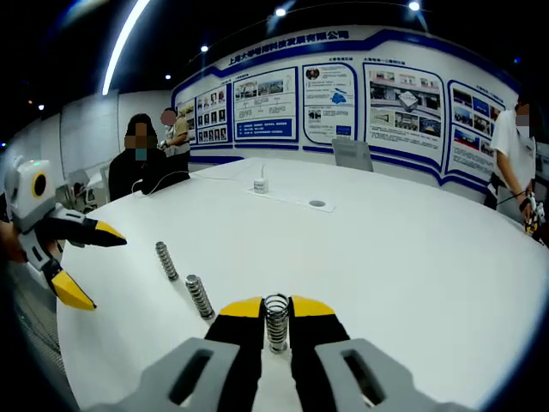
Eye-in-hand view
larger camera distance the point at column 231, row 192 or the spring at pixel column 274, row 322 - The point at column 231, row 192.
